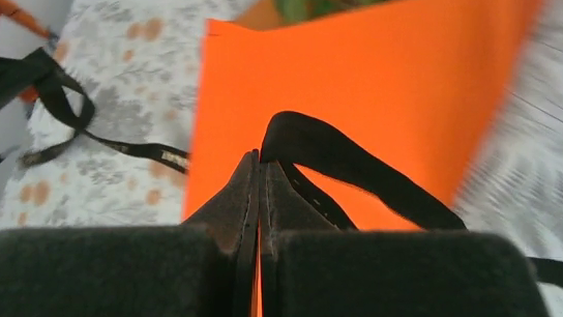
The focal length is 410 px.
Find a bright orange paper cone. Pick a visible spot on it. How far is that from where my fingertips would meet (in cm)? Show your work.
Where the fingertips would meet: pixel (261, 163), depth ≈ 14.9 cm
Bright orange paper cone: pixel (407, 74), depth ≈ 32.4 cm
Ahead = object depth − fingertip depth = 32.4 − 14.9 = 17.5 cm
Right of the fingertips ≈ 11.4 cm
Down from the fingertips ≈ -4.9 cm
Straight-line distance = √(ahead² + right² + down²) = √(17.5² + 11.4² + (-4.9)²) = 21.5 cm
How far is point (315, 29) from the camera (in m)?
0.375
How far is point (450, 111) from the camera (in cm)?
30.7
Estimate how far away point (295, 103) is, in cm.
37.4
